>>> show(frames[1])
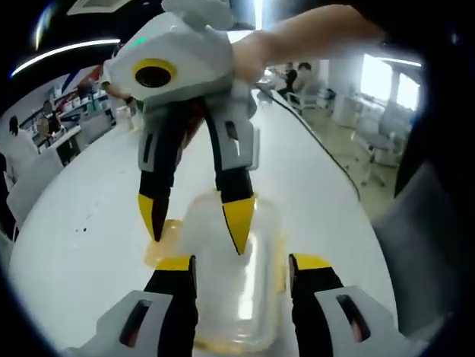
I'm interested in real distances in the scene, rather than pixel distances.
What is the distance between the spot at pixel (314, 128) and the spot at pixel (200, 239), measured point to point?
Roughly 2948 mm.
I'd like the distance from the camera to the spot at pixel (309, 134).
Roughly 532 mm.
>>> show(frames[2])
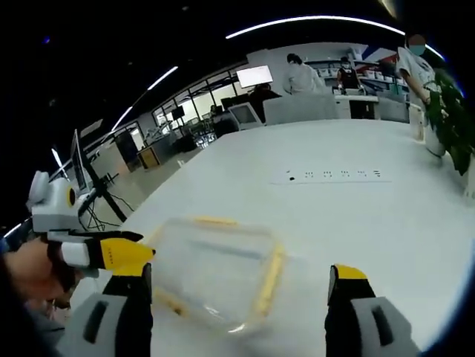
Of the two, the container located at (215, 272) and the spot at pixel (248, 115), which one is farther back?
The spot at pixel (248, 115).
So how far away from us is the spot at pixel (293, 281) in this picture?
Roughly 157 mm.
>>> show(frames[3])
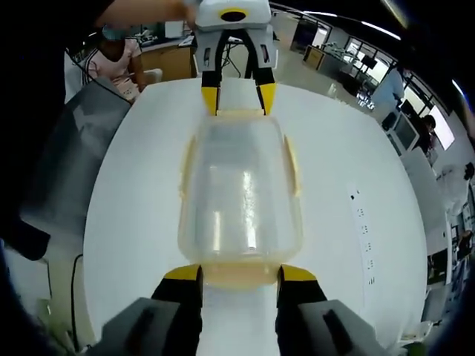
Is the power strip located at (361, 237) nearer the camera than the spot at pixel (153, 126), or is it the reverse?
The power strip located at (361, 237).
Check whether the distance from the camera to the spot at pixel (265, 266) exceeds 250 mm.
No.
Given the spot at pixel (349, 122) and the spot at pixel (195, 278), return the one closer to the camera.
The spot at pixel (195, 278).
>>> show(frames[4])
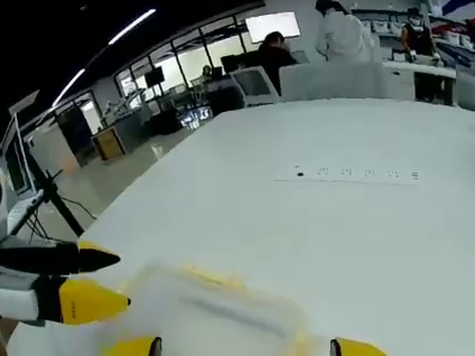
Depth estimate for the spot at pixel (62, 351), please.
Roughly 209 mm.
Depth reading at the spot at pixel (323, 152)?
Roughly 468 mm.
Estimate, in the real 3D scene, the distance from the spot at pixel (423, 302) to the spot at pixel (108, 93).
Roughly 6081 mm.
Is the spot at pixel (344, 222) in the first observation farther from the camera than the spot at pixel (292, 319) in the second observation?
Yes.
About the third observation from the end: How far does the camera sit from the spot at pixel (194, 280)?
Roughly 196 mm.
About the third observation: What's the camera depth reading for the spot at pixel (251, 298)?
Roughly 194 mm.
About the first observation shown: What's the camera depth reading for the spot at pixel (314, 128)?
Roughly 2594 mm.
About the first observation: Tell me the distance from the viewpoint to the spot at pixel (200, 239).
Roughly 229 mm.
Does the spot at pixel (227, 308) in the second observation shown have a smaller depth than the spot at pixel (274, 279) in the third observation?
No.
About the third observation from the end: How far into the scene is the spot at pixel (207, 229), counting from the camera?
Roughly 283 mm.
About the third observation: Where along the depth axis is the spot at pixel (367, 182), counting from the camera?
Roughly 333 mm.
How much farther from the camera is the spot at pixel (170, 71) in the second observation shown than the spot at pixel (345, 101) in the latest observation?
2128 mm.
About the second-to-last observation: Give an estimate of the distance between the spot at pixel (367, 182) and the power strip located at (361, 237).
Roughly 171 mm.
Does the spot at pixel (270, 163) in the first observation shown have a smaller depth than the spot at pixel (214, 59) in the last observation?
Yes.
